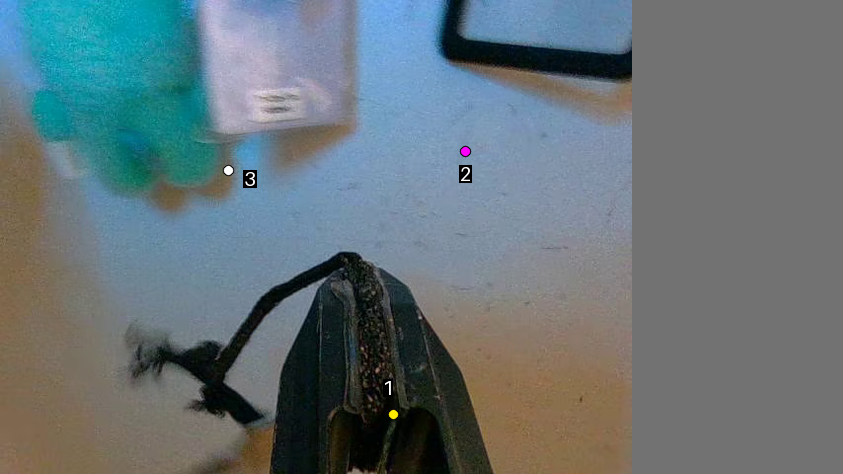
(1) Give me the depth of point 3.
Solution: 20.0 cm.
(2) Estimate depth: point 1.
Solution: 6.7 cm.
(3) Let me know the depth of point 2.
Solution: 16.2 cm.
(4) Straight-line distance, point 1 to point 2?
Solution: 12.4 cm.
